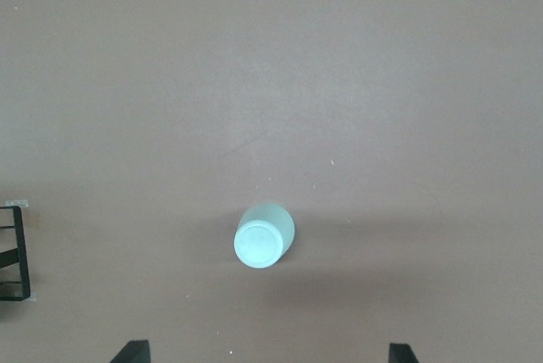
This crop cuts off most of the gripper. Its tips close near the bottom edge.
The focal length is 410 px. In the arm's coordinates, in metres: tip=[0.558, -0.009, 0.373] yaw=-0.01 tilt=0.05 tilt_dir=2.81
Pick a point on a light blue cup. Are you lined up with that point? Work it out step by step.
Light blue cup: pixel (266, 229)
Going straight down, the gripper lands at: (302, 221)
Offset right in the picture ≈ -0.037 m
Offset up in the picture ≈ 0.003 m
Picture right, in the arm's axes = (cos(yaw), sin(yaw)) = (cos(-0.01), sin(-0.01)) = (1.000, -0.010)
Picture up, in the arm's axes = (-sin(yaw), cos(yaw)) = (0.010, 1.000)
Move = offset right * picture right + offset up * picture up = -0.037 * (1.000, -0.010) + 0.003 * (0.010, 1.000) = (-0.037, 0.003) m
Goal = tip + move = (0.558, -0.009) + (-0.037, 0.003) = (0.521, -0.006) m
Distance to move = sqrt((-0.037)^2 + 0.003^2) = 0.037 m
Lined up (within 0.02 m)? 0.037 >= 0.02, so no
